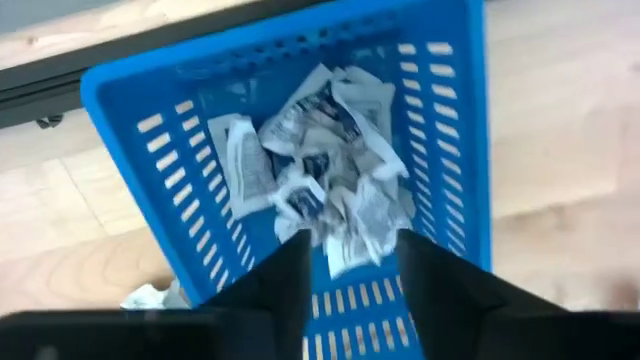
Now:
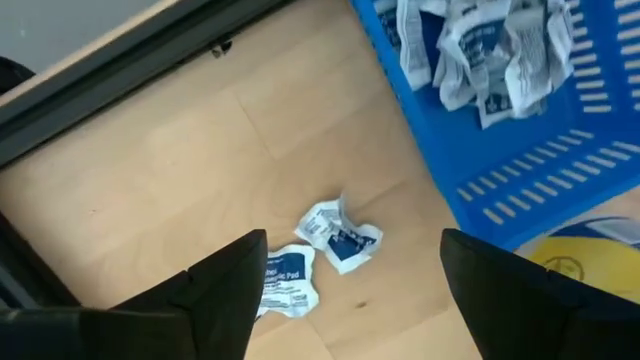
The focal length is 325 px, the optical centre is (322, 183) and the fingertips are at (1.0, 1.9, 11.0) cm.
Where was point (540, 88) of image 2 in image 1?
[364, 253]
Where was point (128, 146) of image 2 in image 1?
out of view
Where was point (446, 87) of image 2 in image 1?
[281, 223]
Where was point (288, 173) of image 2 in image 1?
[121, 250]
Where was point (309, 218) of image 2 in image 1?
[138, 294]
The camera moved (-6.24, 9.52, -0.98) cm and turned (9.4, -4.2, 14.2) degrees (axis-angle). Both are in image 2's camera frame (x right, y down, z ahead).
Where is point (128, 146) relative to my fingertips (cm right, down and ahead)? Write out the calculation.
Same point in image 1: out of view, so can't triangulate
Depth: about 17.5 cm
Right of the camera: about -10.6 cm
Down from the camera: about -2.0 cm
From the fingertips = (right, down, depth) - fingertips = (-10.6, -2.0, 17.5) - (1.0, 1.9, 11.0) = (-11.6, -3.9, 6.5) cm
Would closing now pinch that exact spot? no
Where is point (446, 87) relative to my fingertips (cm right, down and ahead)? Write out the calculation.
Same point in image 1: (281, 223)
Lens distortion: small
Without the rotation = (281, 223) rotated by (-9.4, 4.2, -14.2) degrees = (322, 284)
Parallax in y = 284 - 87 = 197 px
Pixels from centre = 284 - 183 = 101 px
Depth = (focal length * move down - pixels from centre * move ahead) / parallax = (325 * 9.52 - 101 * (-0.98)) / 197 = (3094 - (-98.98)) / 197 = 3192.98 / 197 = 16.2 cm
Right of the camera = (x - centre x) * depth / focal length = (446 - 322) * 16.2 / 325 = 6.2 cm
Down from the camera = (y - centre y) * depth / focal length = (87 - 183) * 16.2 / 325 = -4.8 cm
From the fingertips = (right, down, depth) - fingertips = (6.2, -4.8, 16.2) - (1.0, 1.9, 11.0) = (5.2, -6.7, 5.2) cm
Would closing now pinch that exact spot? no
